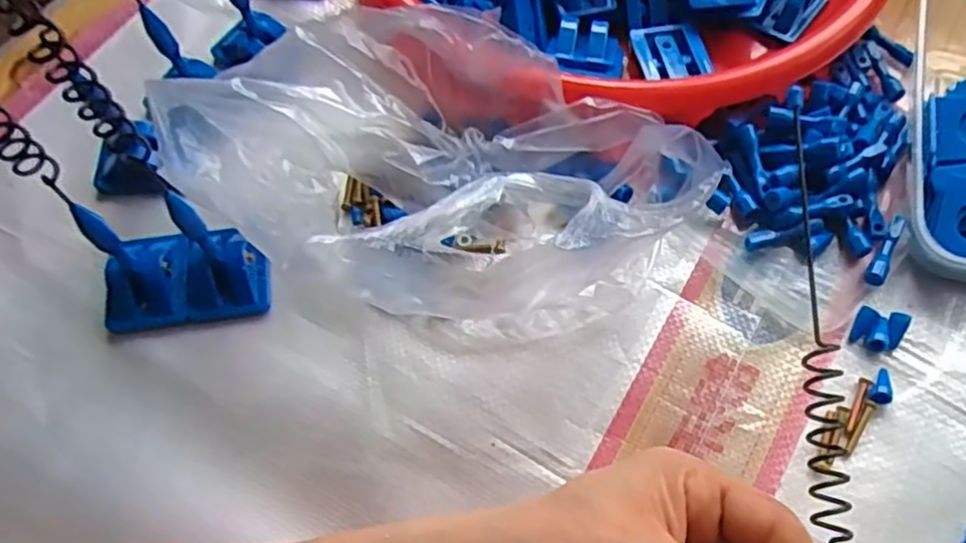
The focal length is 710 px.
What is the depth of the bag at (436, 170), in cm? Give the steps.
Endpoints: (158, 78), (601, 315)
Physical size ≈ 21.7 cm
Size in pixels = √((601 - 158)² + (315 - 78)²) = 502 px
Depth = focal length × physical size / size in pixels = 710 × 21.7 / 502 = 30.7 cm
